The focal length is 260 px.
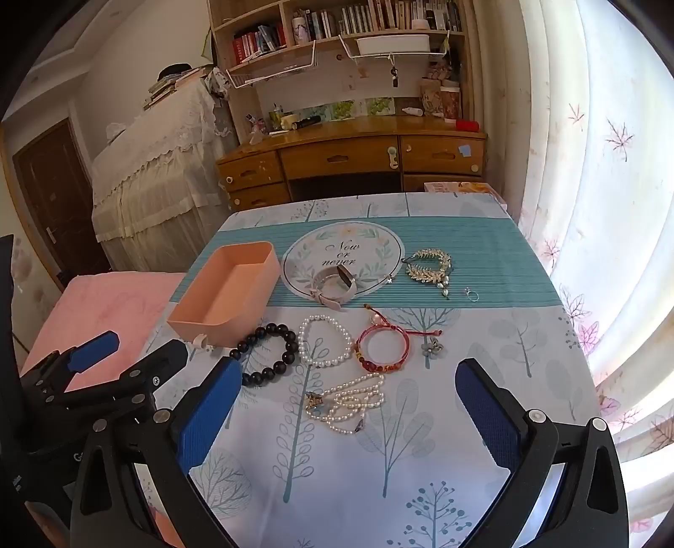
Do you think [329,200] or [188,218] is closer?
[329,200]

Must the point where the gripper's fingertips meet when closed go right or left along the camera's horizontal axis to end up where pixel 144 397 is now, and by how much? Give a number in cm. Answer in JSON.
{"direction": "left", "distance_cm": 9.0}

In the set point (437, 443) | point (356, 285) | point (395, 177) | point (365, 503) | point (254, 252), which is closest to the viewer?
point (365, 503)

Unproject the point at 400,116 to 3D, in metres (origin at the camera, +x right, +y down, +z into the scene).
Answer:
(0.281, -0.934, 1.151)

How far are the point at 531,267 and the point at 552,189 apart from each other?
0.913ft

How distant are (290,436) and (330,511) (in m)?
0.09

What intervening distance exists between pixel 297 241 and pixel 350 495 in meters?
0.42

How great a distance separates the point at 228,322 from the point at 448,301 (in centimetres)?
28.5

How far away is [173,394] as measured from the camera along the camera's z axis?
27.7 centimetres

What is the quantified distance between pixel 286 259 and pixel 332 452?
328 mm

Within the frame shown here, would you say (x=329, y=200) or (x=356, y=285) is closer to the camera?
(x=356, y=285)

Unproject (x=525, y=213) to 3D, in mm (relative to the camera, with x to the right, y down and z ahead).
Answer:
(552, -237, 640)

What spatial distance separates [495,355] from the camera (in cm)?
25.7

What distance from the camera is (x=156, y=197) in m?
1.10

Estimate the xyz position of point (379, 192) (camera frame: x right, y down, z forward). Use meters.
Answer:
(0.136, -0.423, 1.065)

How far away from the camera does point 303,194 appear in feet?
3.77

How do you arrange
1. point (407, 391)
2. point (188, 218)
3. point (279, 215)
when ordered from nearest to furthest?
point (407, 391)
point (279, 215)
point (188, 218)

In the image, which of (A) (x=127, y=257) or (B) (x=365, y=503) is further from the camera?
(A) (x=127, y=257)

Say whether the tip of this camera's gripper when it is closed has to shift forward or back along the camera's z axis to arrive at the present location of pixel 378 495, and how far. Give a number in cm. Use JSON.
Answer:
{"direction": "forward", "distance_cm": 4.9}

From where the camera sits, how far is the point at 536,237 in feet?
1.83

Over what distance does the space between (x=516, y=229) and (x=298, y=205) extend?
49.7 centimetres

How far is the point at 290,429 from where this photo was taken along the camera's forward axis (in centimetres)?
23.8

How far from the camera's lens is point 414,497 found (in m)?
0.17

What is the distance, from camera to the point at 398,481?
0.608 ft

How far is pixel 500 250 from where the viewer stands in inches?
15.04

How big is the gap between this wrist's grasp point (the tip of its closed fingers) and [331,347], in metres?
0.18

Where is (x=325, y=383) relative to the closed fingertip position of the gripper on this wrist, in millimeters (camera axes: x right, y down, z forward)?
(-26, 68, 142)
